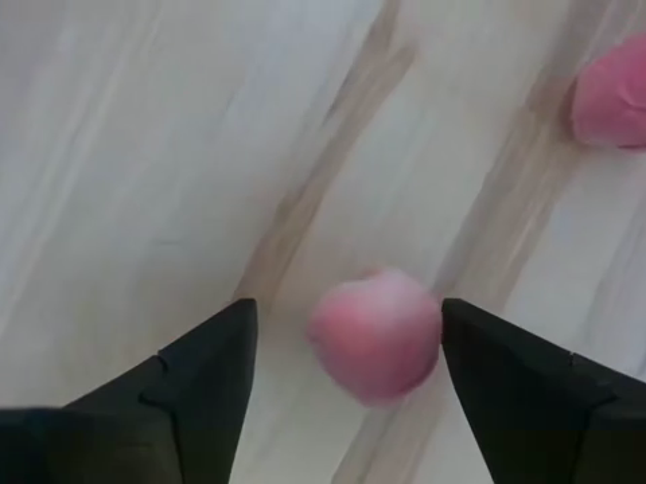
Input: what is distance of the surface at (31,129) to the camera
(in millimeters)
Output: 104 millimeters, roughly.
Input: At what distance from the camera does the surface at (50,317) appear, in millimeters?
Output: Roughly 106 millimeters from the viewpoint.
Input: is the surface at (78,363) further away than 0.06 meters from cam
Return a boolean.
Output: True
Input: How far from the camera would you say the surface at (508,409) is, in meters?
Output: The camera is 0.078 meters from the surface at (508,409).
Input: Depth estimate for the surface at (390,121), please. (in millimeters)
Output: 118 millimeters, roughly.
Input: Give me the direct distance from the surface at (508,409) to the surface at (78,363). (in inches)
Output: About 3.9 inches apart.
